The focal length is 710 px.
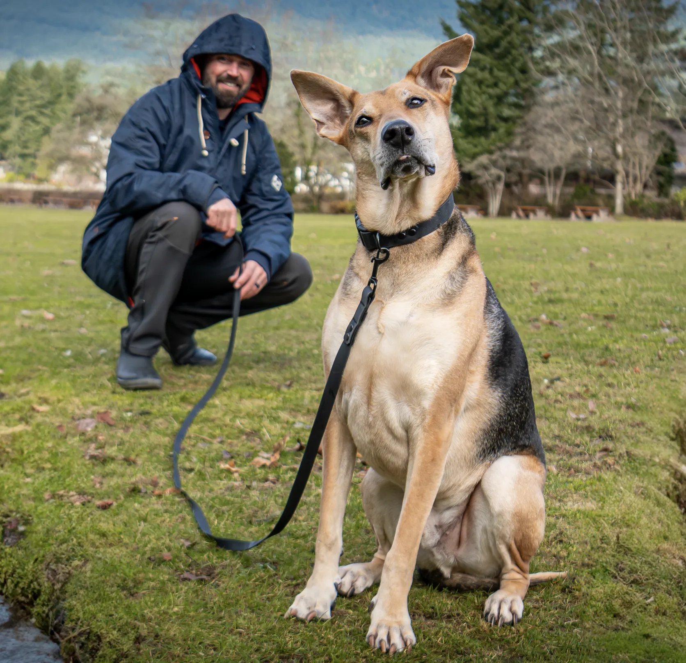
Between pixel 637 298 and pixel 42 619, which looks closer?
pixel 42 619

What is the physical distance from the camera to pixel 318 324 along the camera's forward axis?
8.82 m

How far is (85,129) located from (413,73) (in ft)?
199

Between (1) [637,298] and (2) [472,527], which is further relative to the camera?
(1) [637,298]

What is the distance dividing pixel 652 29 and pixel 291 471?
41419 mm

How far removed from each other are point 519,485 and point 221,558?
1.42 m

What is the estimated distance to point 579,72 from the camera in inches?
1686

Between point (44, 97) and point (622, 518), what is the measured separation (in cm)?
8782

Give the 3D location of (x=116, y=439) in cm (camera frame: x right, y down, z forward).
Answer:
(-151, 72, 475)

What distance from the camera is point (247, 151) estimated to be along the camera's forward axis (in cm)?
609

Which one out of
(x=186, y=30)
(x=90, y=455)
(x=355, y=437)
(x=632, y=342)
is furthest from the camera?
(x=186, y=30)

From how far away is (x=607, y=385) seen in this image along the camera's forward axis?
609cm

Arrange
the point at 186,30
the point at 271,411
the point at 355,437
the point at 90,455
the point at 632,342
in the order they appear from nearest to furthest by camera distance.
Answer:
the point at 355,437, the point at 90,455, the point at 271,411, the point at 632,342, the point at 186,30

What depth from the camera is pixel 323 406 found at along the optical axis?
282 centimetres

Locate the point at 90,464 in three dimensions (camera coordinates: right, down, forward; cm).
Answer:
(-153, 81, 431)

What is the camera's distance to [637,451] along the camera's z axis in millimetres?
4605

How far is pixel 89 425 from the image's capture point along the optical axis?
500 cm

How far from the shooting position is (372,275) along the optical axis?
9.50 feet

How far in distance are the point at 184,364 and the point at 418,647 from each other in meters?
4.48

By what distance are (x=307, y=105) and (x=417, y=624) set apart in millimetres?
2277

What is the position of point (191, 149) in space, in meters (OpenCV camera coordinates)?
(-1.22, -1.47, 5.74)

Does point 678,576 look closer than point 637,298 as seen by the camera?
Yes

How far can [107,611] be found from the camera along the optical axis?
2.81 metres
